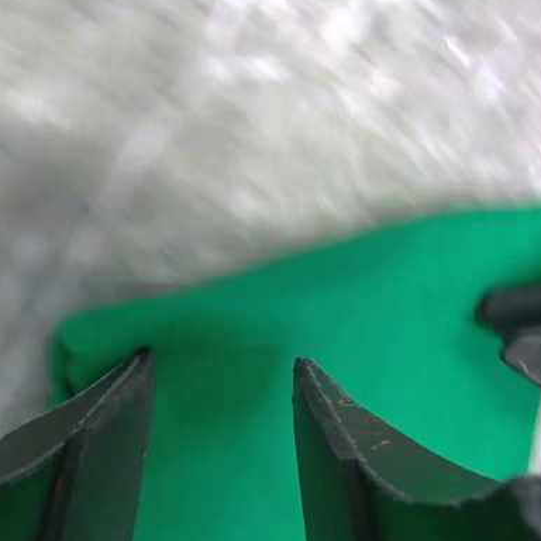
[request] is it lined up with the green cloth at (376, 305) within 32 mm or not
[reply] Nope
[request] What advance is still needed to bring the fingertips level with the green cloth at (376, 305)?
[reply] 59 mm
